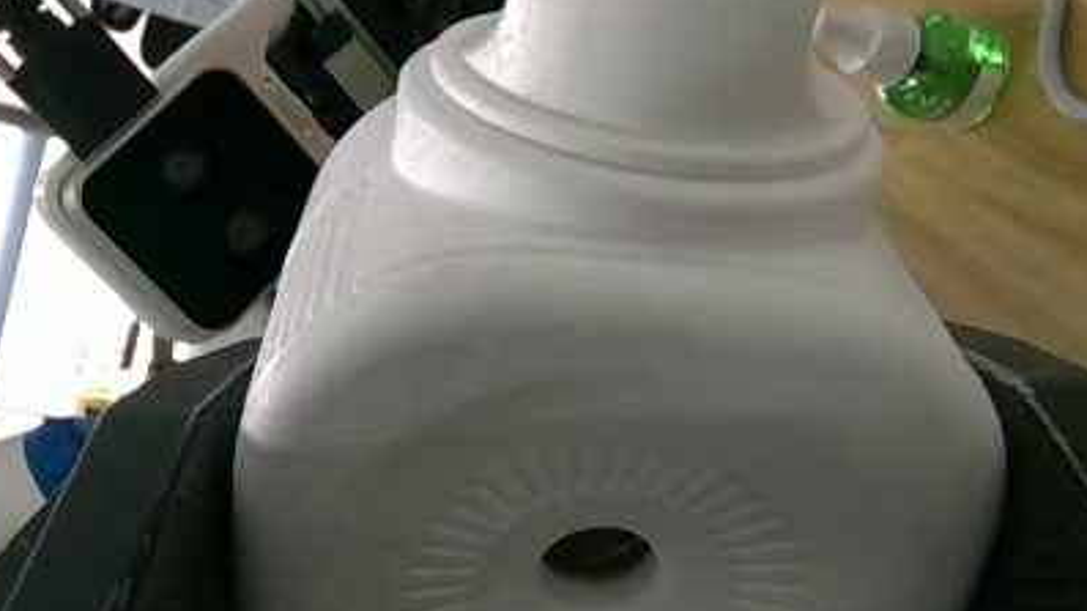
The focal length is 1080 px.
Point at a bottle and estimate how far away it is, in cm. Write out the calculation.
Pixel: (935, 64)
Edge pixels: (840, 65), (1009, 72)
Apparent size = sqrt((1009 - 840)^2 + (72 - 65)^2) = 169 px
Physical size: about 6.2 cm
Depth = focal length * physical size / apparent size = 1080 * 6.2 / 169 = 39.6 cm
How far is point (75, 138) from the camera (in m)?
0.197
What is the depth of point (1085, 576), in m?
0.068
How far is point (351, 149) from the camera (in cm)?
9.6
